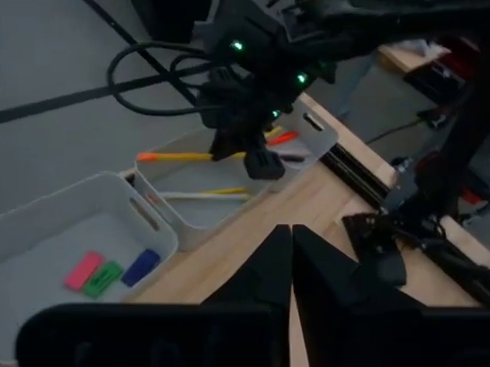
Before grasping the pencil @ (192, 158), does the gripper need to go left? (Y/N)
Y.
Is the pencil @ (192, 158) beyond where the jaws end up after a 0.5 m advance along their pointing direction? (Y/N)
N.
